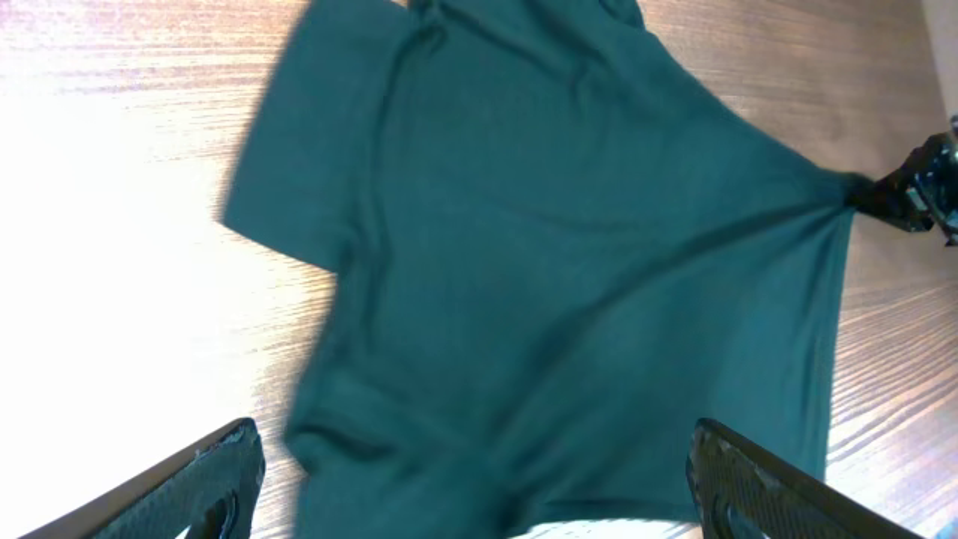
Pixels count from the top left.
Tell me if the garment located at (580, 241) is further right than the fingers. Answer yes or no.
Yes
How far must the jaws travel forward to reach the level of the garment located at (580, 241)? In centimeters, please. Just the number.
29.7
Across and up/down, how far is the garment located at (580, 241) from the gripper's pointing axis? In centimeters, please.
8.2 right and 8.1 down
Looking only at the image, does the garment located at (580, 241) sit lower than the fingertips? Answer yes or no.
No
